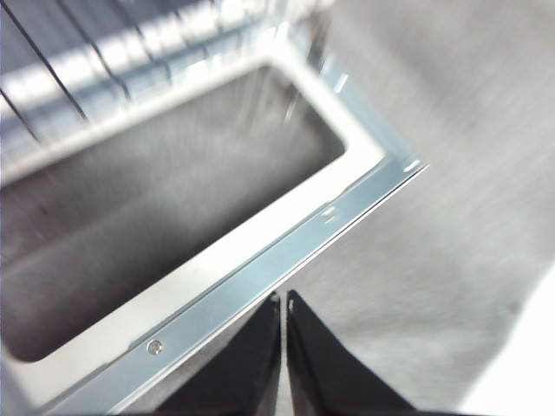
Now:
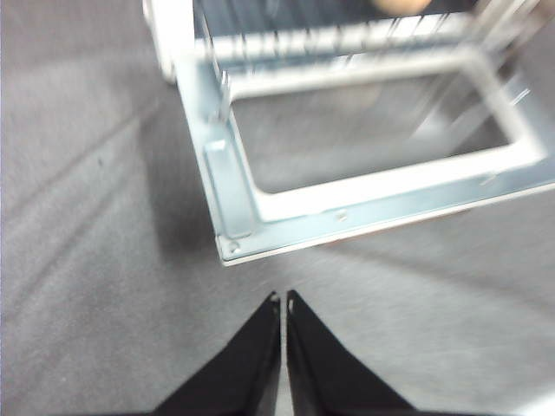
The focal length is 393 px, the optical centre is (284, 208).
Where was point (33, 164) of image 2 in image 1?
out of view
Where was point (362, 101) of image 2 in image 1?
[155, 142]
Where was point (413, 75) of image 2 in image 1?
[212, 86]
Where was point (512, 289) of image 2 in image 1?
[391, 318]
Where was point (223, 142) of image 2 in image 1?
out of view
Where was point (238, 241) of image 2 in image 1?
out of view
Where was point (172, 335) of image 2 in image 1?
out of view
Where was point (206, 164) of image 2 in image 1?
out of view
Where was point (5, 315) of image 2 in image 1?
out of view
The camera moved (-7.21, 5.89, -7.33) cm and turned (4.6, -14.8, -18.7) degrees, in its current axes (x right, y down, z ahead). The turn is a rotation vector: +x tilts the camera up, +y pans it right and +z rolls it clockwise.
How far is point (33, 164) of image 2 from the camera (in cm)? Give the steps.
In image 1: out of view, so can't triangulate
Depth by eye: about 29.0 cm
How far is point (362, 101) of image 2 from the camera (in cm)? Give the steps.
In image 1: (155, 142)
Lens distortion: small
Without the rotation = (155, 142) rotated by (-4.6, 14.8, 18.7) degrees = (281, 156)
Disparity in x = 281 - 362 = -81 px
Pixels from centre = 281 - 284 = -3 px
Depth = (focal length * move right - pixels from centre * move ahead) / disparity = (393 * (-7.21) - (-3) * (-7.33)) / (-81) = (-2833.53 - 21.99) / (-81) = -2855.52 / (-81) = 35.3 cm
